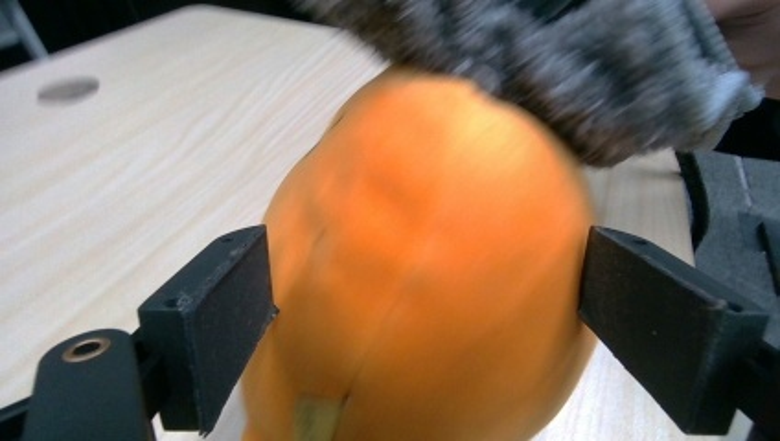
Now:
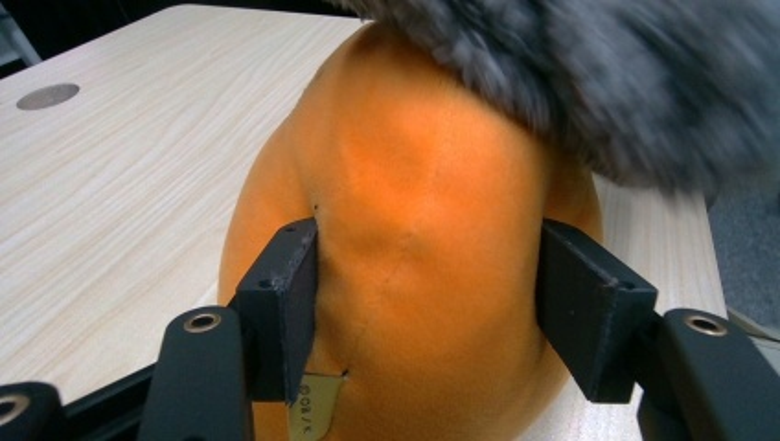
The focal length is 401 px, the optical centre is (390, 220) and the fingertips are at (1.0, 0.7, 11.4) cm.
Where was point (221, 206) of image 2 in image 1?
[242, 213]
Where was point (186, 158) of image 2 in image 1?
[208, 162]
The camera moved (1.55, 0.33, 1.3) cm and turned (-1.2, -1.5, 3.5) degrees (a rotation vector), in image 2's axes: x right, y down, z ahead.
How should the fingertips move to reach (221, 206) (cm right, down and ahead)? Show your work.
In image 1: (242, 213)
Lens distortion: small
Without the rotation = (242, 213) rotated by (1.2, 1.5, -3.5) degrees = (253, 213)
Parallax in x = 253 − 221 = 32 px
Pixels from centre = 253 − 390 = -137 px
Depth = (focal length × move right − pixels from centre × move ahead) / parallax = (401 × 1.55 − (-137) × 1.3) / 32 = (621.55 − (-178.1)) / 32 = 799.65 / 32 = 25.0 cm
Right of the camera = (x − centre x) × depth / focal length = (221 − 390) × 25.0 / 401 = -10.5 cm
Down from the camera = (y − centre y) × depth / focal length = (206 − 220) × 25.0 / 401 = -0.9 cm
Offset = (right, down, depth) − fingertips = (-10.5, -0.9, 25.0) − (1.0, 0.7, 11.4) = (-11.5, -1.6, 13.6) cm
Would closing now pinch that exact spot? no
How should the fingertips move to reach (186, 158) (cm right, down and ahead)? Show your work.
In image 1: (208, 162)
Lens distortion: small
Without the rotation = (208, 162) rotated by (1.2, 1.5, -3.5) degrees = (217, 165)
Parallax in x = 217 − 186 = 31 px
Pixels from centre = 217 − 390 = -173 px
Depth = (focal length × move right − pixels from centre × move ahead) / parallax = (401 × 1.55 − (-173) × 1.3) / 31 = (621.55 − (-224.9)) / 31 = 846.45 / 31 = 27.3 cm
Right of the camera = (x − centre x) × depth / focal length = (186 − 390) × 27.3 / 401 = -13.9 cm
Down from the camera = (y − centre y) × depth / focal length = (158 − 220) × 27.3 / 401 = -4.2 cm
Offset = (right, down, depth) − fingertips = (-13.9, -4.2, 27.3) − (1.0, 0.7, 11.4) = (-14.9, -4.9, 15.9) cm
Would closing now pinch that exact spot? no
